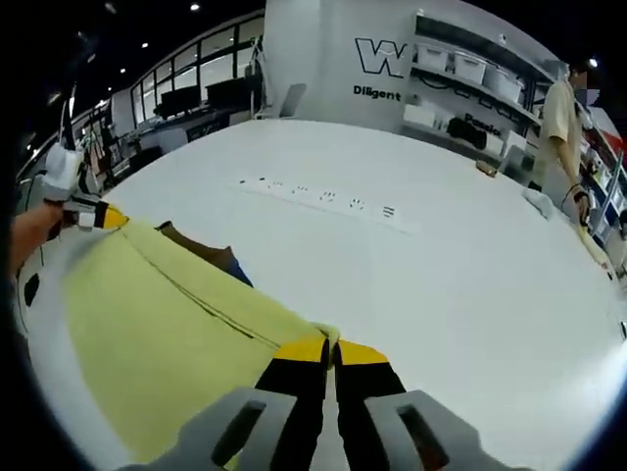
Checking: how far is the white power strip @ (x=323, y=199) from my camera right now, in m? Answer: Estimated at 0.271 meters.
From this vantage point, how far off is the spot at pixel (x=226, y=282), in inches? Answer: Estimated at 5.7 inches.
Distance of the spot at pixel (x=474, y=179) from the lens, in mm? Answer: Roughly 424 millimeters from the viewpoint.
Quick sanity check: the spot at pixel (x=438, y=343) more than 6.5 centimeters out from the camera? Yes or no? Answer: Yes
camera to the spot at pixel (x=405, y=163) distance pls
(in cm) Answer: About 41.5 centimeters.
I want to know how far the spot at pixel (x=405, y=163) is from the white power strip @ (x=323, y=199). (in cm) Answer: The distance is about 26.2 centimeters.
